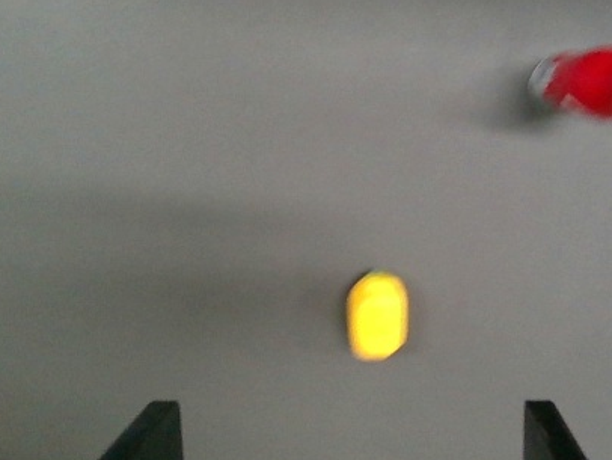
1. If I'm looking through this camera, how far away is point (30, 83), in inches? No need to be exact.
Approx. 21 inches.
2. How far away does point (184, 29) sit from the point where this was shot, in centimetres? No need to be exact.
Approx. 50 centimetres.
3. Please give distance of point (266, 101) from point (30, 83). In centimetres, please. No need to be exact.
Approx. 20 centimetres.
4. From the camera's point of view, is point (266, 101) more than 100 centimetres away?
Nope.
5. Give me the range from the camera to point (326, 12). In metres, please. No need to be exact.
Approx. 0.49 metres.
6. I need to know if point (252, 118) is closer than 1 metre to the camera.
Yep.
